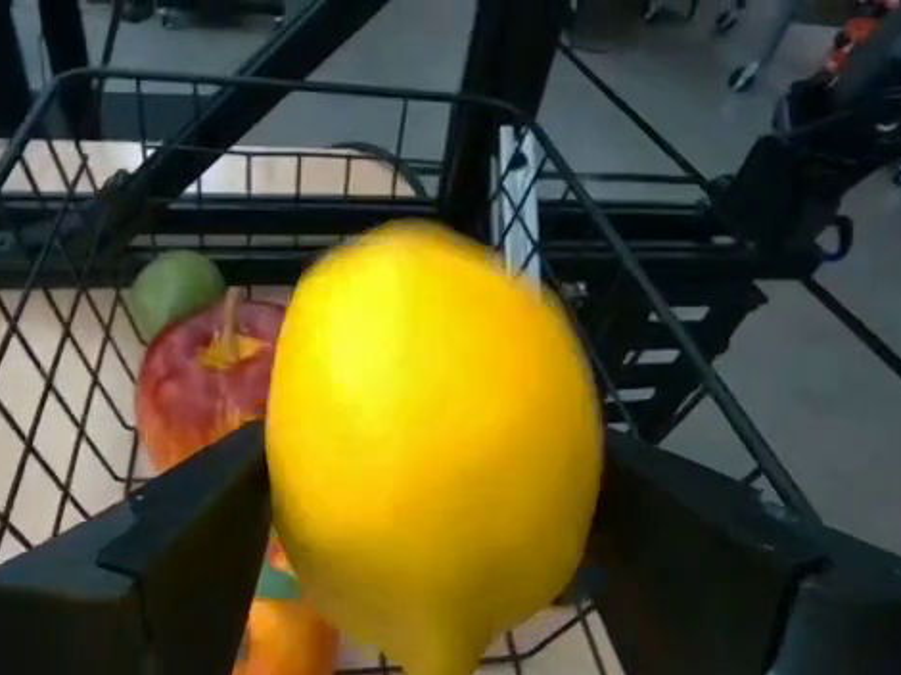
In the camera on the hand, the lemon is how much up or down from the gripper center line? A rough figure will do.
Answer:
19 millimeters up
